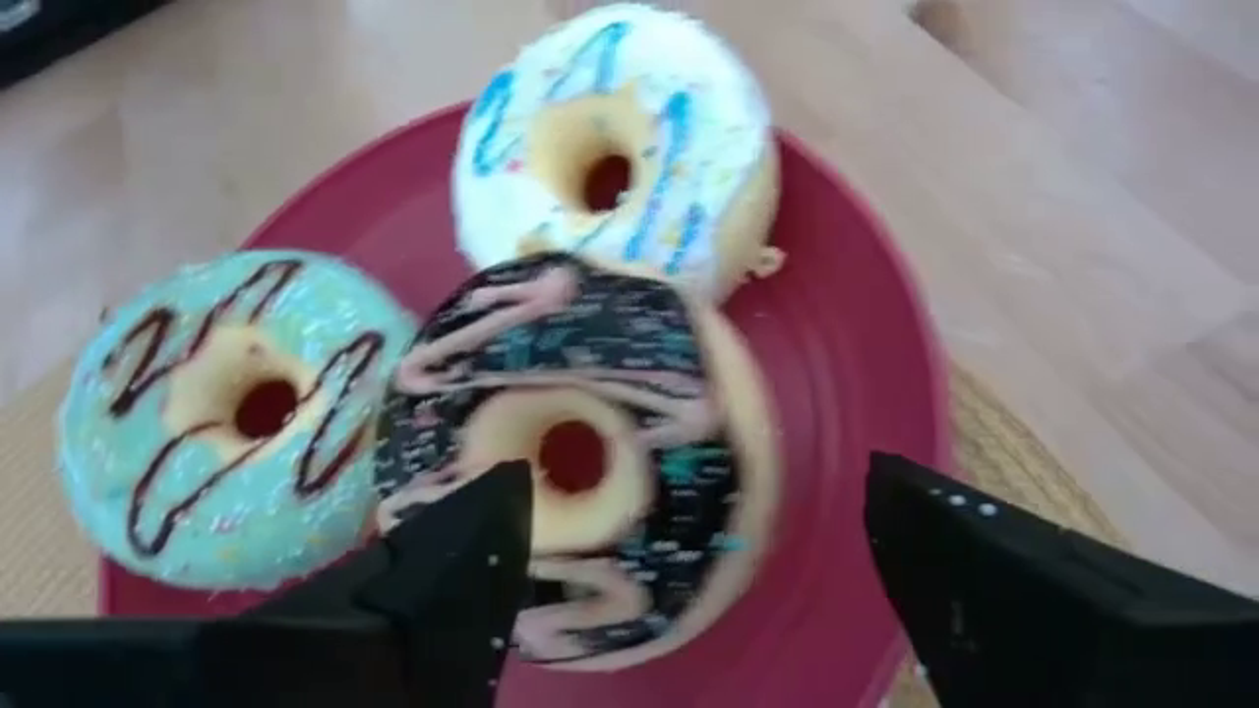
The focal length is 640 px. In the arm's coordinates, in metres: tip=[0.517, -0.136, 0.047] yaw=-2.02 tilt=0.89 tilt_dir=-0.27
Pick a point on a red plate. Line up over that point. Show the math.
Red plate: at (864, 295)
Going straight down, the gripper lands at: (693, 471)
Error right in the image ≈ 0.037 m
Error up in the image ≈ 0.045 m
Image right, in the arm's axes = (cos(yaw), sin(yaw)) = (cos(-2.02), sin(-2.02)) = (-0.434, -0.901)
Image up, in the arm's axes = (-sin(yaw), cos(yaw)) = (0.901, -0.434)
Move = error right · image right + error up · image up = 0.037 · (-0.434, -0.901) + 0.045 · (0.901, -0.434) = (0.024, -0.053) m
New position = tip + move = (0.517, -0.136) + (0.024, -0.053) = (0.541, -0.189) m
Distance to move = √(0.024² + (-0.053)²) = 0.058 m
Lined up before the move (within 0.02 m)? 0.058 ≥ 0.02, so no
